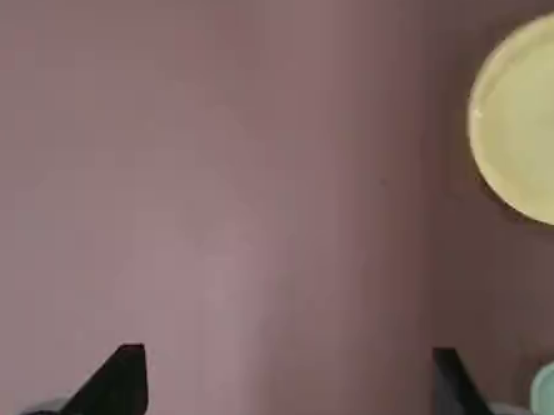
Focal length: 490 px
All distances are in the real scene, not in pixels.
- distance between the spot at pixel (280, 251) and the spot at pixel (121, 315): 178 mm
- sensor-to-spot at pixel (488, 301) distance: 446 mm
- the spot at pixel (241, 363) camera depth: 493 mm
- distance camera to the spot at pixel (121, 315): 509 mm
